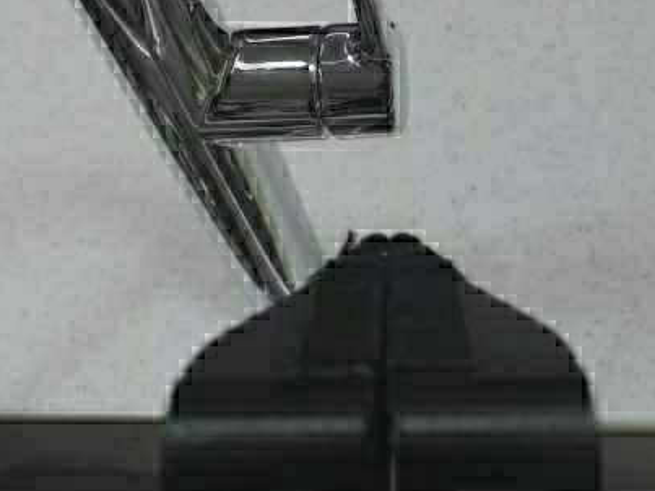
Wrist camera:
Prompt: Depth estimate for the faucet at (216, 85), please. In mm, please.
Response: 295 mm, roughly.

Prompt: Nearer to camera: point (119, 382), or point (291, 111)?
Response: Point (291, 111) is closer to the camera.

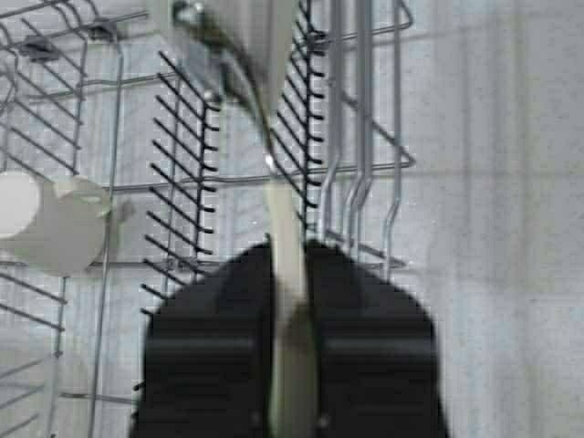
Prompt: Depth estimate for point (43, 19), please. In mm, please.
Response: 639 mm, roughly.

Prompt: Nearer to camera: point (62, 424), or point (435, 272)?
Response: Point (435, 272) is closer to the camera.

